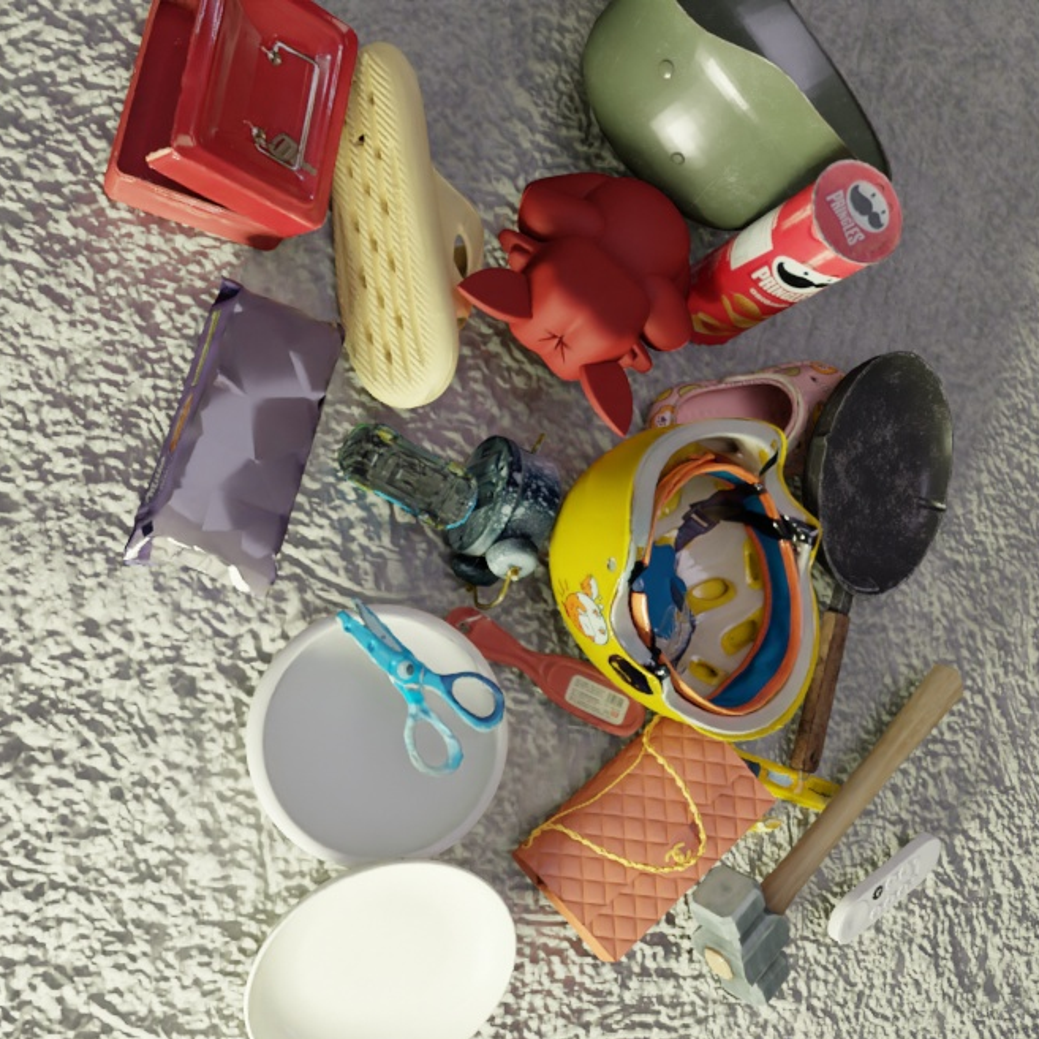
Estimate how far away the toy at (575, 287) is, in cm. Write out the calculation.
Edges: (660, 190), (543, 362)
True size parallel to the image plane ≈ 15.1 cm
Size in pixels = √((660 − 543)² + (362 − 190)²) = 208 px
Focal length ≈ 1450 px
Depth = focal length × true size ÷ size in pixels = 1450 × 15.1 ÷ 208 = 105.3 cm
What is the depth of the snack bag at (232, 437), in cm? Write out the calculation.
Edges: (226, 279), (138, 562)
True size parallel to the image plane ≈ 19.8 cm
Size in pixels = √((226 − 138)² + (562 − 279)²) = 296 px
Depth = focal length × true size ÷ size in pixels = 1450 × 19.8 ÷ 296 = 97.0 cm
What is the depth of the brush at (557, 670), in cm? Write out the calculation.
Edges: (456, 608), (639, 729)
True size parallel to the image plane ≈ 16.2 cm
Size in pixels = √((639 − 456)² + (729 − 608)²) = 219 px
Depth = focal length × true size ÷ size in pixels = 1450 × 16.2 ÷ 219 = 107.3 cm
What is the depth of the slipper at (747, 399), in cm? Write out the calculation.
Edges: (647, 410), (803, 448)
True size parallel to the image plane ≈ 12.8 cm
Size in pixels = √((803 − 647)² + (448 − 410)²) = 161 px
Depth = focal length × true size ÷ size in pixels = 1450 × 12.8 ÷ 161 = 115.3 cm
